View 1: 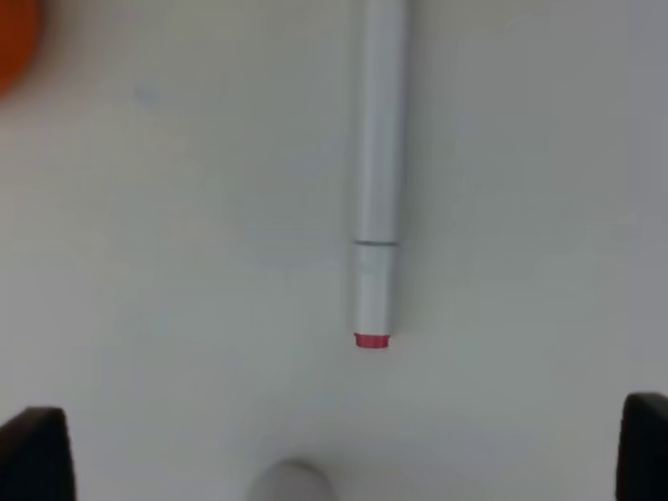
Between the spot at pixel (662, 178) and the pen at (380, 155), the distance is four inches.
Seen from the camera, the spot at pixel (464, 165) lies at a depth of ten inches.
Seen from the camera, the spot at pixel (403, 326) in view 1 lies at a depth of eleven inches.
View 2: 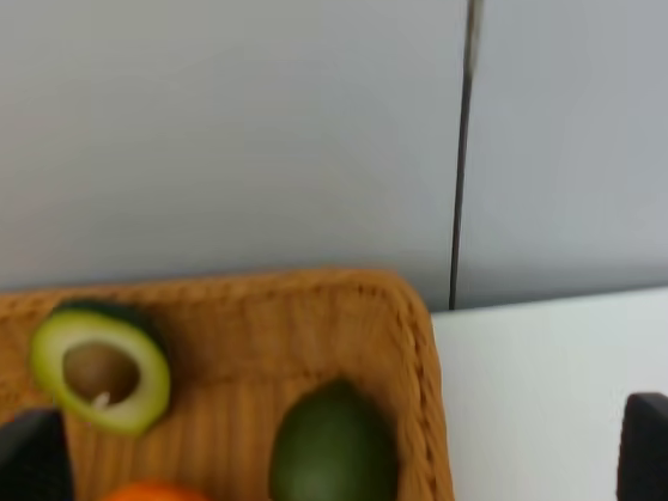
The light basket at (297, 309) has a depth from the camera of fifteen inches.
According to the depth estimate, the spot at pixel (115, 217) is fifteen inches from the camera.
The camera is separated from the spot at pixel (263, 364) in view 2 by sixteen inches.
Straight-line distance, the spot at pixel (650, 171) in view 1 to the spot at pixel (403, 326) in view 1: four inches.
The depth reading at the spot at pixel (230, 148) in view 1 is ten inches.
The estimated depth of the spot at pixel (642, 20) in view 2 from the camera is twelve inches.
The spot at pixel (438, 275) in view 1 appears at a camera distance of eleven inches.
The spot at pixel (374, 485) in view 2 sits thirteen inches from the camera.
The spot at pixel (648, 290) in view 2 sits seventeen inches from the camera.
